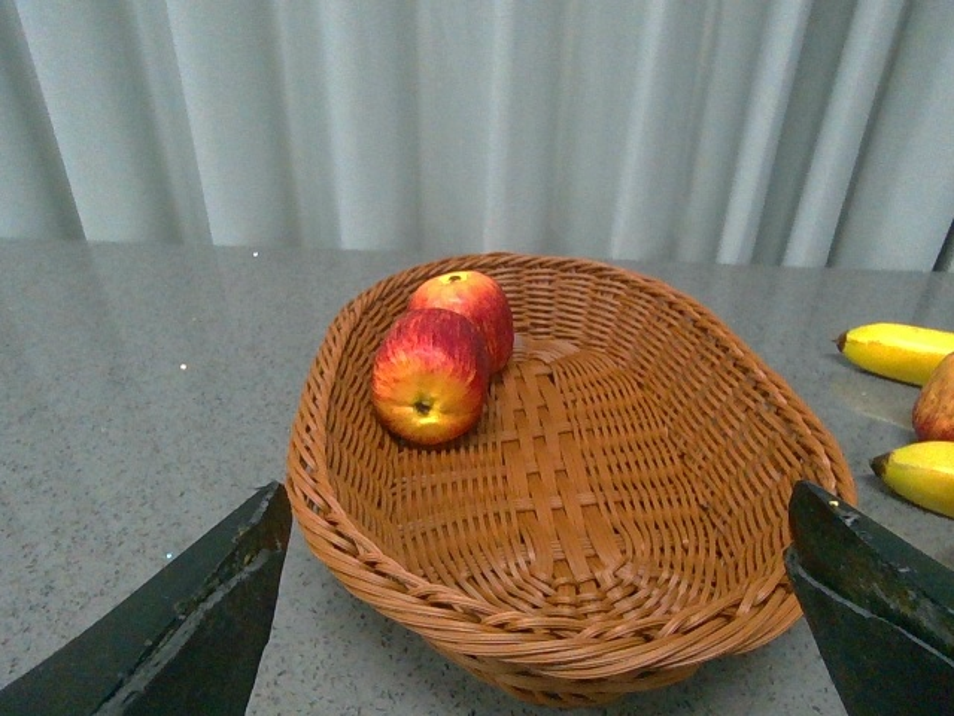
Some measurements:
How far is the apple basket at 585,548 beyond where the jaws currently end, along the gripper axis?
0.12 m.
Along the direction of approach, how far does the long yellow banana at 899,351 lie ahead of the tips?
0.30 m.
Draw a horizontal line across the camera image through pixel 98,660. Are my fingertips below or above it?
Above.
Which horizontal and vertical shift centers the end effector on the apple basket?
Right 0.04 m, down 0.14 m.
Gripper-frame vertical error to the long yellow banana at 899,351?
Down 0.14 m.
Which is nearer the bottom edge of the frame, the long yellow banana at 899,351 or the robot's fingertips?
The robot's fingertips.
